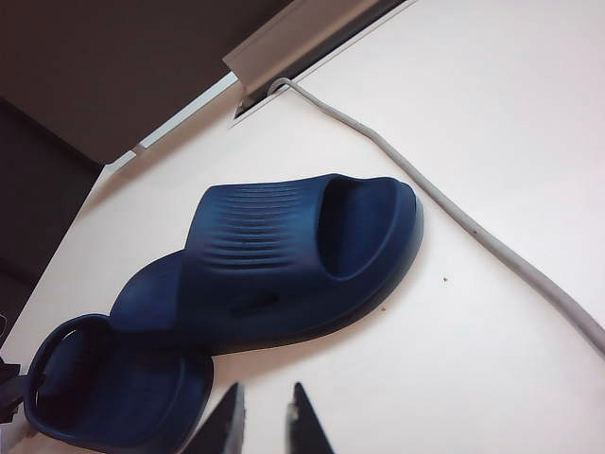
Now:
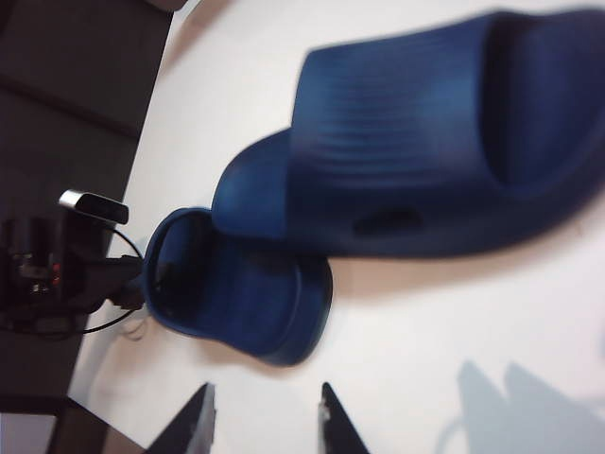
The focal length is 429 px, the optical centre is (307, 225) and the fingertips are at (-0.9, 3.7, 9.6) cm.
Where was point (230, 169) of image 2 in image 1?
[132, 280]
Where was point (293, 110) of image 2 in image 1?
[190, 229]
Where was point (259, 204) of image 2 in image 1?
[153, 306]
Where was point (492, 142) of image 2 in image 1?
[329, 251]
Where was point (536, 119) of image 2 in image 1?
[356, 238]
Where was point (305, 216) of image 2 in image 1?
[194, 304]
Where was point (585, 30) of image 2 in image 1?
[383, 187]
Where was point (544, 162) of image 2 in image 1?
[357, 261]
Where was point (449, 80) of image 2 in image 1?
[301, 208]
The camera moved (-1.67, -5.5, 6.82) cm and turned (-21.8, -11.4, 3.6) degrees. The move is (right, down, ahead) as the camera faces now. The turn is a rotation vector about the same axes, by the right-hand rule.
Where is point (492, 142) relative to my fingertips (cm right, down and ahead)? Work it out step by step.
In image 1: (329, 251)
Lens distortion: small
Without the rotation = (329, 251) rotated by (21.8, 11.4, -3.6) degrees = (417, 76)
Shift in x = 417 - 492 = -75 px
Pixels from centre = 417 - 307 = 110 px
Depth = (focal length · move right - pixels from centre · move ahead) / shift = (429 · (-1.67) - 110 · 6.82) / (-75) = (-716.43 - 750.2) / (-75) = -1466.63 / (-75) = 19.6 cm
Right of the camera = (x - centre x) · depth / focal length = (492 - 307) · 19.6 / 429 = 8.5 cm
Down from the camera = (y - centre y) · depth / focal length = (142 - 225) · 19.6 / 429 = -3.8 cm
Offset = (right, down, depth) - fingertips = (8.5, -3.8, 19.6) - (-0.9, 3.7, 9.6) = (9.4, -7.5, 10.0) cm
Would closing now pinch that exact spot? no
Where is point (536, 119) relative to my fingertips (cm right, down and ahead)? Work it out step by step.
In image 1: (356, 238)
Lens distortion: small
Without the rotation = (356, 238) rotated by (21.8, 11.4, -3.6) degrees = (448, 58)
Shift in x = 448 - 536 = -88 px
Pixels from centre = 448 - 307 = 141 px
Depth = (focal length · move right - pixels from centre · move ahead) / shift = (429 · (-1.67) - 141 · 6.82) / (-88) = (-716.43 - 961.62) / (-88) = -1678.05 / (-88) = 19.1 cm
Right of the camera = (x - centre x) · depth / focal length = (536 - 307) · 19.1 / 429 = 10.2 cm
Down from the camera = (y - centre y) · depth / focal length = (119 - 225) · 19.1 / 429 = -4.7 cm
Offset = (right, down, depth) - fingertips = (10.2, -4.7, 19.1) - (-0.9, 3.7, 9.6) = (11.1, -8.4, 9.5) cm
Would closing now pinch that exact spot? no
